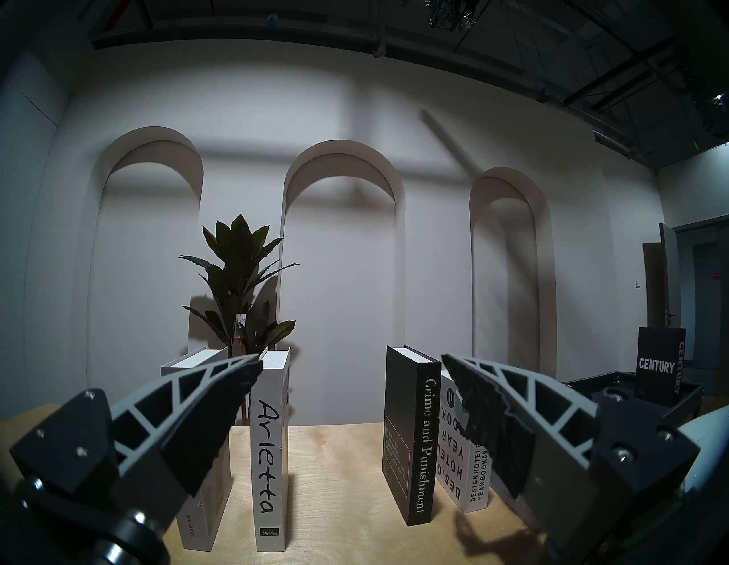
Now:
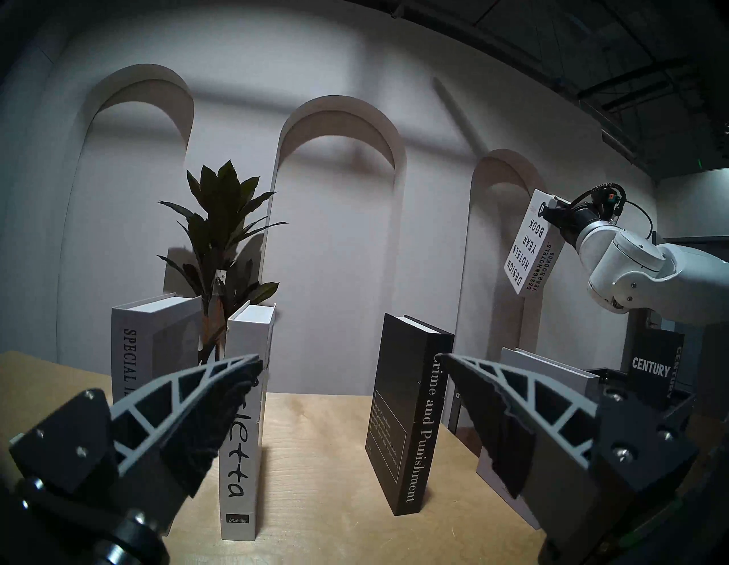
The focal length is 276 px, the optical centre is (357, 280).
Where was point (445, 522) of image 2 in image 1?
[453, 529]
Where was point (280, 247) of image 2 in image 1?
[293, 286]
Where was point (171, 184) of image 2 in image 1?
[188, 239]
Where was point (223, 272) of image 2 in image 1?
[243, 316]
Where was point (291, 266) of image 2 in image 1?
[306, 303]
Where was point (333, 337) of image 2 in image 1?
[352, 367]
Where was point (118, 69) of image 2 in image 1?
[125, 133]
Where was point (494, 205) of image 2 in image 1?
[496, 221]
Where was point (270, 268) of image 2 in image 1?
[286, 307]
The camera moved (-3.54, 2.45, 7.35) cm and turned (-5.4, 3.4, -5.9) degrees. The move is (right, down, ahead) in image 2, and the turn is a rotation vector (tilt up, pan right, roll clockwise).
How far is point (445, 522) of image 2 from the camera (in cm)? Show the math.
In image 1: (453, 529)
Lens distortion: too large to triangulate
Depth by eye ≈ 33.4 cm
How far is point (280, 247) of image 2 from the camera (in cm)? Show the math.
In image 1: (293, 286)
Lens distortion: small
Corrected for the turn = (293, 286) rotated by (5.4, -3.4, 5.9) degrees = (276, 252)
Parallax in y = 252 − 247 = 5 px, too small to triangulate
Depth by eye ≈ 172.6 cm
